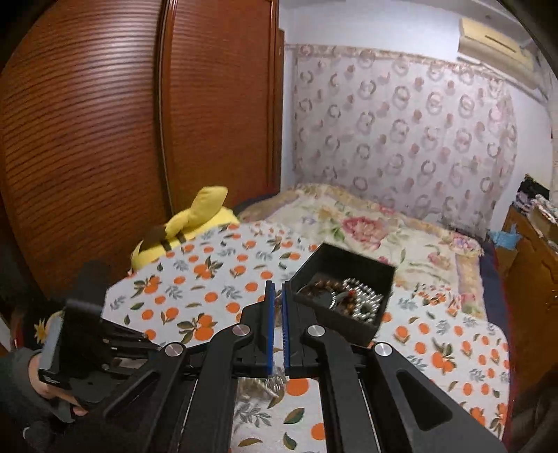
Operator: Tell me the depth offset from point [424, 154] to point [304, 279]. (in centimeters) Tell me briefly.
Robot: Roughly -115.6 centimetres.
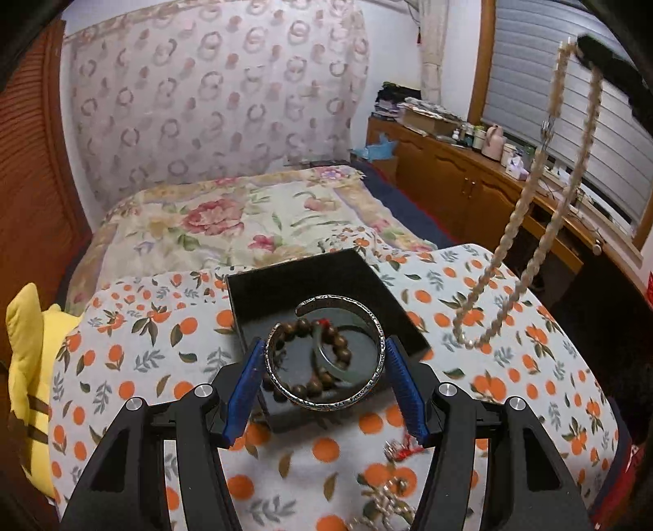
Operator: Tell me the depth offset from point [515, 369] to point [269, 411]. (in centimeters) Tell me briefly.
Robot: Roughly -8.4 centimetres.
